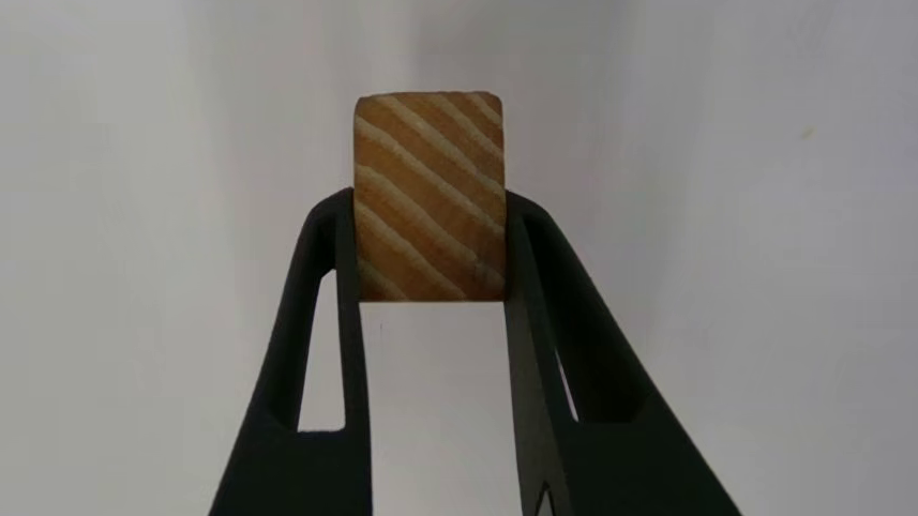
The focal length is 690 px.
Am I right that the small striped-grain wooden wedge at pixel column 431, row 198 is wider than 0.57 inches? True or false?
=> True
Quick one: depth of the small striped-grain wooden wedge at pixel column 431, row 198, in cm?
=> 11.6
